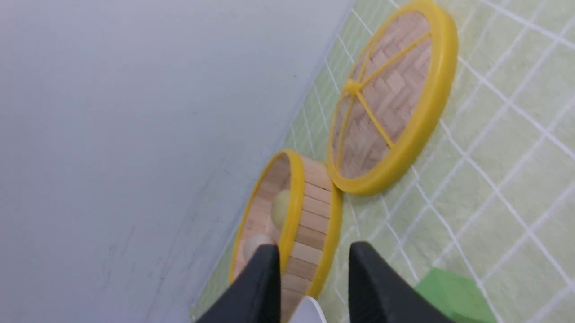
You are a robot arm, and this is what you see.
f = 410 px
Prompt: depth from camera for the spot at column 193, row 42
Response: Close to 696 millimetres.

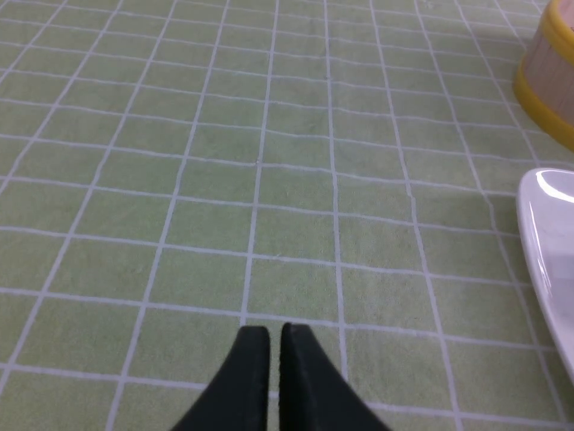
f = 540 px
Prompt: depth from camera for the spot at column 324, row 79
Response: Close to 434 millimetres.

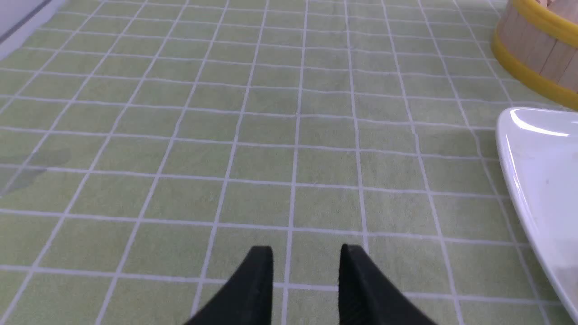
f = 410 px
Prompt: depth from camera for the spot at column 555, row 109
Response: Close to 372 millimetres.

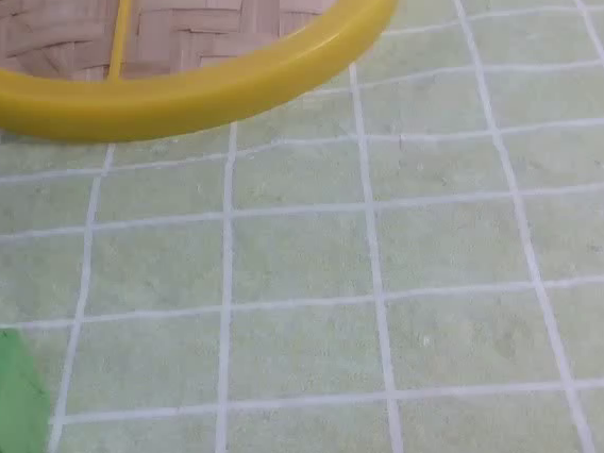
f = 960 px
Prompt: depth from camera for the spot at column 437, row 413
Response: Close to 264 millimetres.

